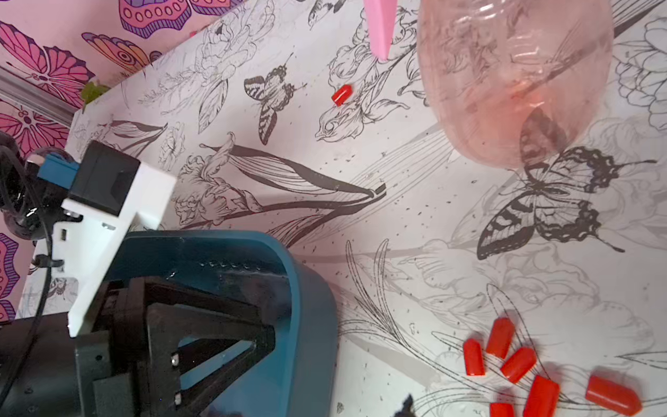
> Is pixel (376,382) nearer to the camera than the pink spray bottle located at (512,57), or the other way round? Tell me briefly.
The pink spray bottle located at (512,57) is the nearer one.
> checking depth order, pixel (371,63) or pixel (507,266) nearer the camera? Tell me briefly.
Pixel (507,266).
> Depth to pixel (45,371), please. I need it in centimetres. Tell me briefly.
Roughly 15.7 centimetres.
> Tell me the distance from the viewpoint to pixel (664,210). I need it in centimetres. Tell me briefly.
Close to 17.8 centimetres.
